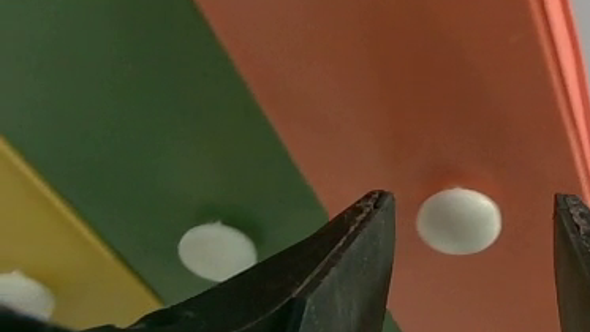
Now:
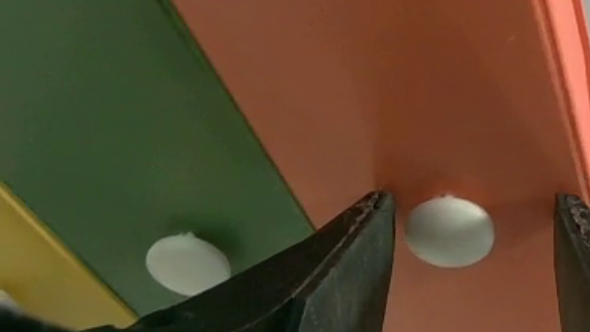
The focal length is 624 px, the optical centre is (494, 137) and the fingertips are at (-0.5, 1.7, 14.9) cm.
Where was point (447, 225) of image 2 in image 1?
[457, 214]
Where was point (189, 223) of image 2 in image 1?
[218, 212]
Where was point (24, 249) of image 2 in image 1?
[60, 240]
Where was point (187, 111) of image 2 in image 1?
[211, 108]
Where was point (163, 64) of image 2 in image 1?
[189, 65]
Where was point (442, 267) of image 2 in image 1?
[451, 255]
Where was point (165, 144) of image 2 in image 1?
[192, 139]
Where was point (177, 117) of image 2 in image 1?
[203, 114]
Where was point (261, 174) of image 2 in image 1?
[284, 167]
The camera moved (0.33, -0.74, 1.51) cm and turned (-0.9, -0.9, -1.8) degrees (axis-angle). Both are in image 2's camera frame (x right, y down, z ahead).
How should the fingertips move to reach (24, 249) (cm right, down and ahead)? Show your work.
In image 1: (60, 240)
Lens distortion: small
With the camera's turn undone = (60, 240) rotated by (0.9, 0.9, 1.8) degrees = (73, 216)
Parallax in x = 73 - 24 = 49 px
Pixels from centre = 73 - 494 = -421 px
Depth = (focal length * move right - pixels from centre * move ahead) / parallax = (624 * 0.33 - (-421) * 1.51) / 49 = (205.92 - (-635.71)) / 49 = 841.63 / 49 = 17.2 cm
Right of the camera: about -13.2 cm
Down from the camera: about 3.1 cm
From the fingertips = (right, down, depth) - fingertips = (-13.2, 3.1, 17.2) - (-0.5, 1.7, 14.9) = (-12.7, 1.4, 2.3) cm
Would the fingertips close on that exact spot? no
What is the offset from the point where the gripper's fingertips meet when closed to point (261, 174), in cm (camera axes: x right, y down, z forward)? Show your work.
In image 1: (284, 167)
Lens distortion: small
With the camera's turn undone = (284, 167) rotated by (0.9, 0.9, 1.8) degrees = (294, 151)
Parallax in x = 294 - 261 = 33 px
Pixels from centre = 294 - 494 = -200 px
Depth = (focal length * move right - pixels from centre * move ahead) / parallax = (624 * 0.33 - (-200) * 1.51) / 33 = (205.92 - (-302)) / 33 = 507.92 / 33 = 15.4 cm
Right of the camera = (x - centre x) * depth / focal length = (261 - 494) * 15.4 / 624 = -5.8 cm
Down from the camera = (y - centre y) * depth / focal length = (174 - 137) * 15.4 / 624 = 0.9 cm
From the fingertips = (right, down, depth) - fingertips = (-5.8, 0.9, 15.4) - (-0.5, 1.7, 14.9) = (-5.3, -0.8, 0.5) cm
Would the fingertips close on that exact spot? no
